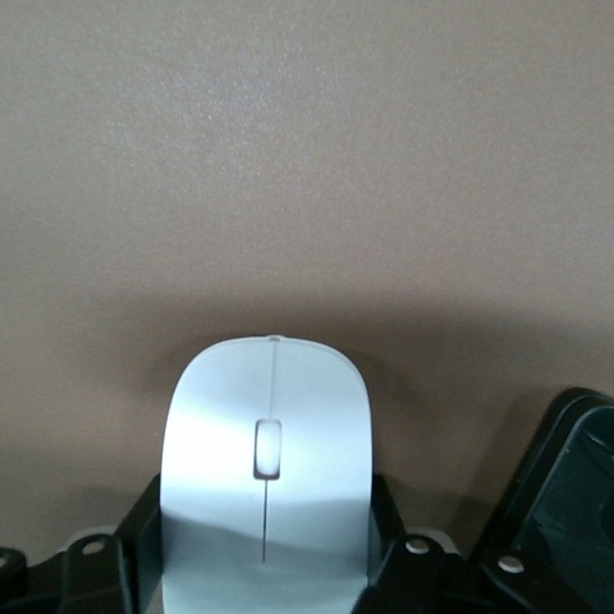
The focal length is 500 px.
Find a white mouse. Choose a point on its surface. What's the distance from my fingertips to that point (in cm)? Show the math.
Where the fingertips would meet: pixel (268, 499), depth ≈ 16.4 cm
White mouse: pixel (265, 486), depth ≈ 12.5 cm
Forward = object depth − fingertip depth = 12.5 − 16.4 = -3.9 cm
Right of the fingertips ≈ 0.2 cm
Down from the fingertips ≈ -1.8 cm
Straight-line distance = √(forward² + right² + down²) = √((-3.9)² + 0.2² + (-1.8)²) = 4.3 cm
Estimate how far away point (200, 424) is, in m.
0.13
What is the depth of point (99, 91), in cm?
13.2
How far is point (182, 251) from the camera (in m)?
0.14
